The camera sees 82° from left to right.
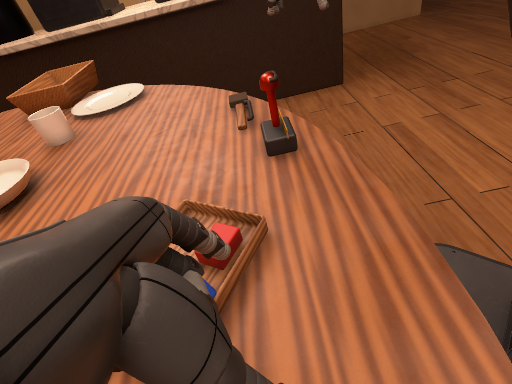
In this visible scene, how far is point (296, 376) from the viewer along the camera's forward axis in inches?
10.66

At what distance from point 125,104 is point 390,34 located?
3.54m

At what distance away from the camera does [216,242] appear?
164 millimetres

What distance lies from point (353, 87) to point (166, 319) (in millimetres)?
2771

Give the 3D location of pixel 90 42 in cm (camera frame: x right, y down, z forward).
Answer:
(-126.1, -113.9, 223.4)

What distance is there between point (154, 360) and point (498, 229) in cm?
152.7

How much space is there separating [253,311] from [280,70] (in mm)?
2470

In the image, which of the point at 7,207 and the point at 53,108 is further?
the point at 53,108

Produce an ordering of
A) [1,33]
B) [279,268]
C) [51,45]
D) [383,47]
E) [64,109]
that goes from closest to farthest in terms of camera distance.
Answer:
[279,268], [64,109], [51,45], [1,33], [383,47]

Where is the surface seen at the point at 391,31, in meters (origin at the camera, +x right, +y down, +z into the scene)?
(1.628, -1.928, 3.522)

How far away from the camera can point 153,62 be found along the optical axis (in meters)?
2.36

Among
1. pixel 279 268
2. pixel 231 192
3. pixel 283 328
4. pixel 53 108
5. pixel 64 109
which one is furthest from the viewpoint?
pixel 64 109

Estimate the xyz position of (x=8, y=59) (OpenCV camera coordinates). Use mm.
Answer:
(-1901, -1018, 2252)

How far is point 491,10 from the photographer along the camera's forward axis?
3.36m

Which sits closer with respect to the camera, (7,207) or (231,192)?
(231,192)

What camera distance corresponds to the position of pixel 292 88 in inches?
102.39

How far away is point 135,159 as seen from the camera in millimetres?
668

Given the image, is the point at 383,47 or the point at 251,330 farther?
the point at 383,47

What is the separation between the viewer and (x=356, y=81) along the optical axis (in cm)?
261.5

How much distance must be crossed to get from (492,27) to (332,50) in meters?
1.88

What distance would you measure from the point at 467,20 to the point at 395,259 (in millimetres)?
4160

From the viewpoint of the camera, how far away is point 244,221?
1.401ft

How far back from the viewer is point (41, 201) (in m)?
0.61
